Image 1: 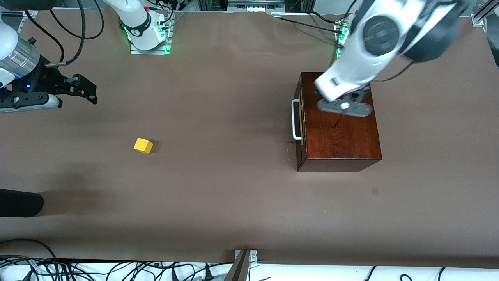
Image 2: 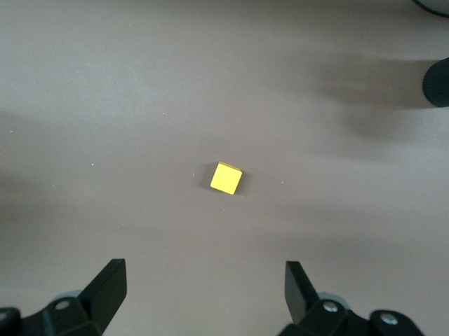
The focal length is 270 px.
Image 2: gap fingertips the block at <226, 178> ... 0.379 m.
